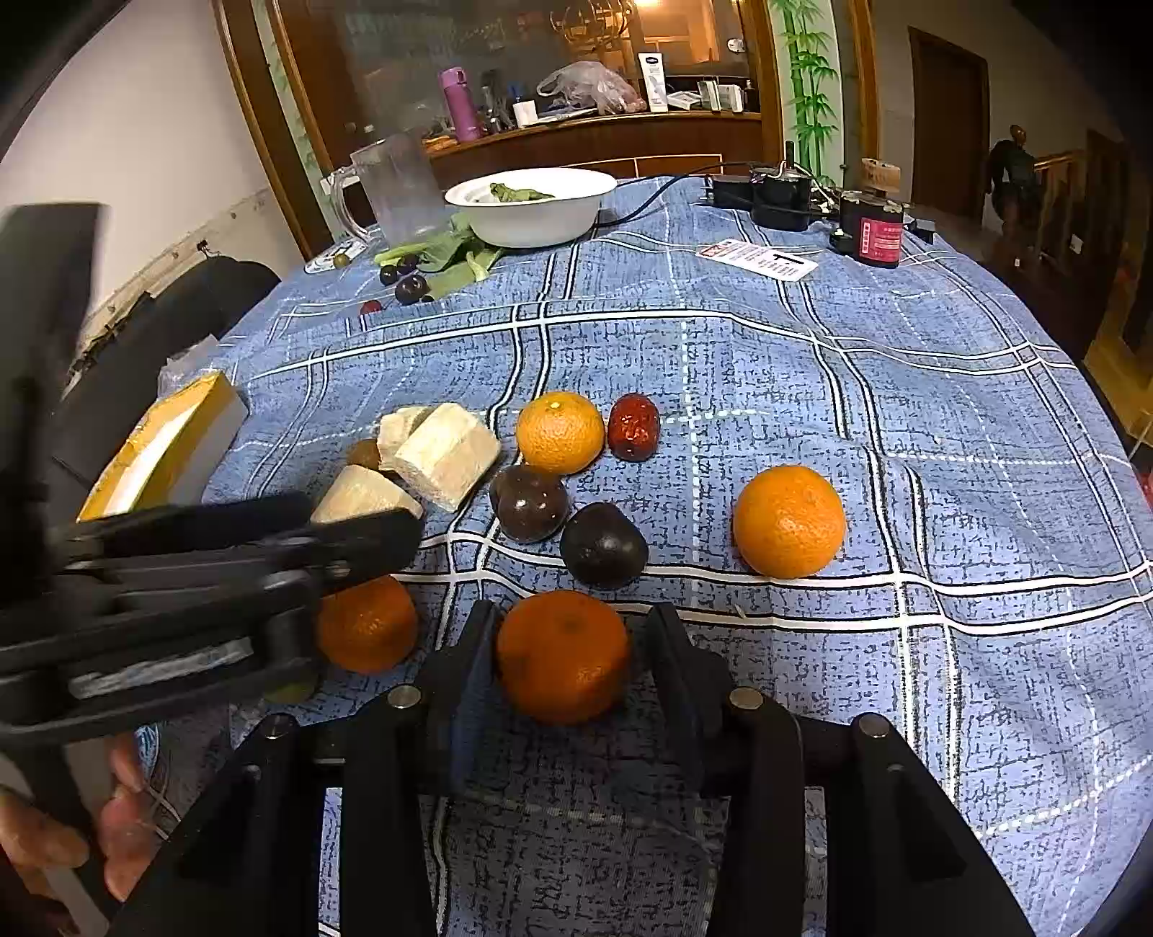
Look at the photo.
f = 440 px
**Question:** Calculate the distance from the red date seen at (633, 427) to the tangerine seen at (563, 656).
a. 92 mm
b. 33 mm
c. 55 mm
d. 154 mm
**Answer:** a. 92 mm

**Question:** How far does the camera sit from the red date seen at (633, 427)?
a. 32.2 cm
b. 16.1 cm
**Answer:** b. 16.1 cm

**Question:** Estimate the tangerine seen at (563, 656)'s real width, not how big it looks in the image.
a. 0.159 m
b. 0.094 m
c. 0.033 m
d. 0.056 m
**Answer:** c. 0.033 m

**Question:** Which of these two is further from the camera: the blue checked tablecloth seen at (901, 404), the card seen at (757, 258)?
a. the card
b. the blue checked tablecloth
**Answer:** a. the card

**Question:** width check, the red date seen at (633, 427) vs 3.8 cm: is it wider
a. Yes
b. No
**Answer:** b. No

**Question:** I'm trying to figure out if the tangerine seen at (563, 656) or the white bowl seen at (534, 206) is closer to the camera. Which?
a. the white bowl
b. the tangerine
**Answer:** b. the tangerine

